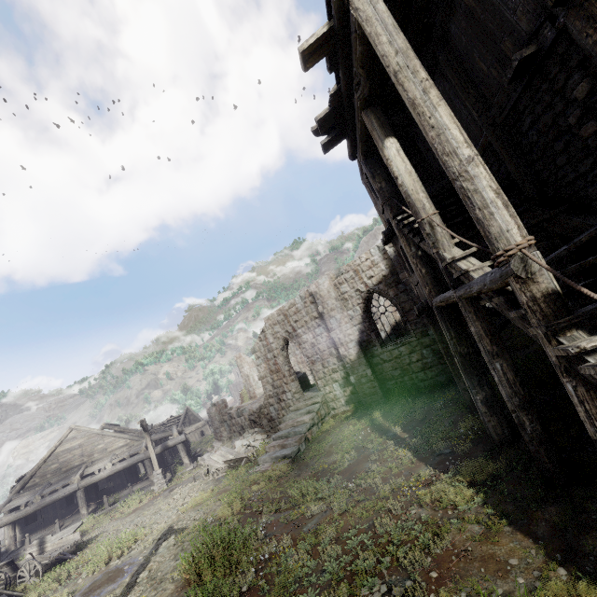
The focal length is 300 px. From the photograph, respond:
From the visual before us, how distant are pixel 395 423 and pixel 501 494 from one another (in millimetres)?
7400

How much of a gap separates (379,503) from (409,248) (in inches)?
257

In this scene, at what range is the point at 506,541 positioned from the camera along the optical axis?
4.63 metres

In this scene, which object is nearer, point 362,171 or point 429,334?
point 362,171

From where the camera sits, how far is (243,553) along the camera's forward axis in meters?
7.38

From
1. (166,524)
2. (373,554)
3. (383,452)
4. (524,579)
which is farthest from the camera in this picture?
(166,524)

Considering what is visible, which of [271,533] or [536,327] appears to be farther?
[271,533]

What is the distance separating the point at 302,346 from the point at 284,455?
6.40m

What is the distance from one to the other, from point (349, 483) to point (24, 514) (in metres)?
22.3

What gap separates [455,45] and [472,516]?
30.6 ft

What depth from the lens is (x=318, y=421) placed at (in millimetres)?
16719

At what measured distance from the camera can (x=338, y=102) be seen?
751 cm

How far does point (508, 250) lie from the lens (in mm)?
3723

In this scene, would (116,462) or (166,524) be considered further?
(116,462)

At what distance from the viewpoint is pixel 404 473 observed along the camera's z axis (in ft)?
29.1

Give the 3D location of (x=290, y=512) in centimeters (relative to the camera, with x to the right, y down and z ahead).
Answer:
(-22, 606, 845)

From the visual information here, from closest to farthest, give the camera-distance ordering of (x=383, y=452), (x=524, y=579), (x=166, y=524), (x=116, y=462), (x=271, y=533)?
1. (x=524, y=579)
2. (x=271, y=533)
3. (x=383, y=452)
4. (x=166, y=524)
5. (x=116, y=462)

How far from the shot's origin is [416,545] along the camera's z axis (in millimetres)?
5254

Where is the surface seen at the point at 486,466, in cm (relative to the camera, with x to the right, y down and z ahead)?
(424, 379, 673)

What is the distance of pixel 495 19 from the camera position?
518 centimetres

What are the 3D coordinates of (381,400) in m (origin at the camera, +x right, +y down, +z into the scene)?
(4.35, 5.33, 15.56)

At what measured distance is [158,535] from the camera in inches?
456

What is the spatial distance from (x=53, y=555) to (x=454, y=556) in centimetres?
1697
